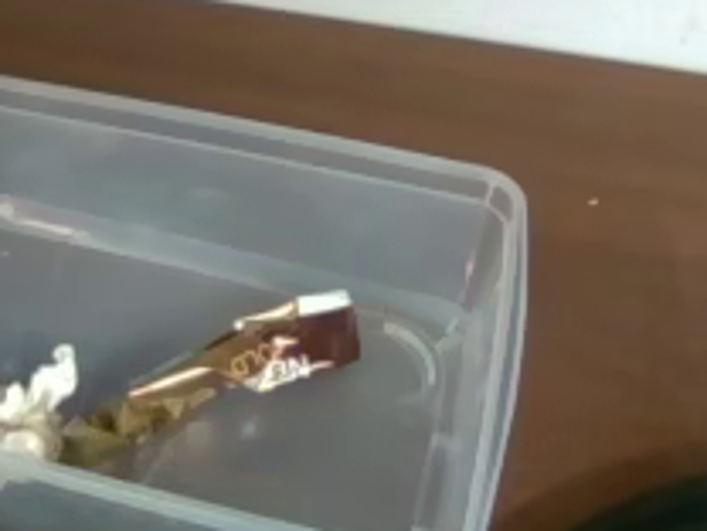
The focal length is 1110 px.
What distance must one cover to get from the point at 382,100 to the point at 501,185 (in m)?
0.200

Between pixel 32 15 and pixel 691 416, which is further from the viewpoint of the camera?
pixel 32 15

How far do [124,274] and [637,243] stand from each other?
0.875 ft

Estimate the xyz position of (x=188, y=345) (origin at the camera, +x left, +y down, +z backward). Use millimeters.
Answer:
(81, 38, -531)

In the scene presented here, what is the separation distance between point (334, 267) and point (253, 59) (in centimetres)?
18.7

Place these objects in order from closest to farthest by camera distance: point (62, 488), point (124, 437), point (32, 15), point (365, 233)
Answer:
point (62, 488) < point (124, 437) < point (365, 233) < point (32, 15)

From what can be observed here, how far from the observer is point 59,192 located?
1.791 feet

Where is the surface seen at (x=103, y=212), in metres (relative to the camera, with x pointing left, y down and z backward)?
(0.128, -0.027, -0.552)

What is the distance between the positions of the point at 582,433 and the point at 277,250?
165mm

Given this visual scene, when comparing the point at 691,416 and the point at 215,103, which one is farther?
the point at 215,103

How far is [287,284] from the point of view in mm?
554

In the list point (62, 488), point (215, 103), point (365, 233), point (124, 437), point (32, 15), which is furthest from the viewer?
point (32, 15)

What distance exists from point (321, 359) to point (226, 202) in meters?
0.087

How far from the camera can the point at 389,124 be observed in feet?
2.118

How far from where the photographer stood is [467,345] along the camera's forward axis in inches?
20.22

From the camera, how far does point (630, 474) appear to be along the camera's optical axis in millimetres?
517

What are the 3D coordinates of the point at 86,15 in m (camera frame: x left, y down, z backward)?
(0.173, -0.162, -0.691)

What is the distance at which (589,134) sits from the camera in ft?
2.141

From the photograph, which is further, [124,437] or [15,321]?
[15,321]

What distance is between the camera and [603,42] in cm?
68.8

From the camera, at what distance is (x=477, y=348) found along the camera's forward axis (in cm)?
48.2

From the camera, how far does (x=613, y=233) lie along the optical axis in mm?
607

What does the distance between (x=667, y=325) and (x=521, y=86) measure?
178mm
